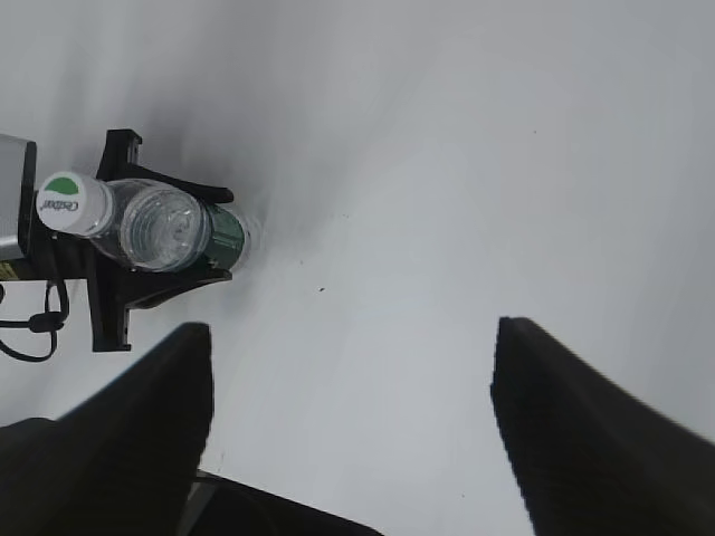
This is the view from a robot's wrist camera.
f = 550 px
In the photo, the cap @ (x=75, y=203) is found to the left of the gripper.
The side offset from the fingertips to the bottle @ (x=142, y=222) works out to 12.2cm left.
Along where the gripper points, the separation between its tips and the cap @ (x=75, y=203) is 16.9cm.
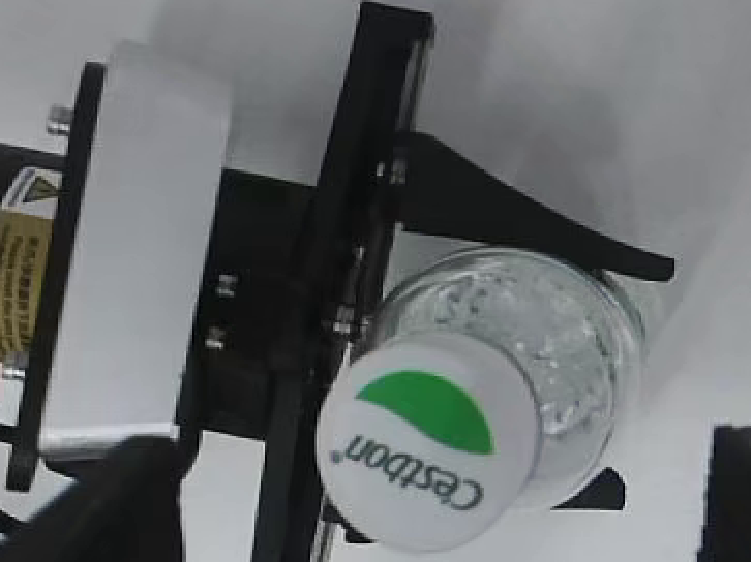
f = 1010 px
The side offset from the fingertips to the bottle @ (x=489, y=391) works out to 0.7cm right.
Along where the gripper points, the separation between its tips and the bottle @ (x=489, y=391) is 2.9cm.
